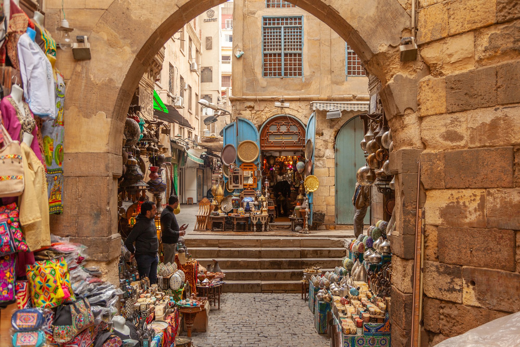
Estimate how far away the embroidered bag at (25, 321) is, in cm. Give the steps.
Opposite edges: (11, 319), (43, 319)
Real size ≈ 22.7 cm
Size in the image = 43 - 11 = 32 px
Focal length ≈ 390 px
Depth = focal length × real size / size in the image = 390 × 22.7 / 32 = 276.7 cm
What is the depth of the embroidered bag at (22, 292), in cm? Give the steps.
Opposite edges: (22, 280), (23, 309)
Real size ≈ 21.5 cm
Size in the image = √((23 - 22)² + (309 - 280)²) = 29 px
Depth = focal length × real size / size in the image = 390 × 21.5 / 29 = 289.1 cm
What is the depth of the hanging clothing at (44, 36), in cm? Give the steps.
Opposite edges: (33, 19), (49, 54)
Real size ≈ 35.4 cm
Size in the image = √((49 - 33)² + (54 - 19)²) = 38 px
Depth = focal length × real size / size in the image = 390 × 35.4 / 38 = 363.3 cm
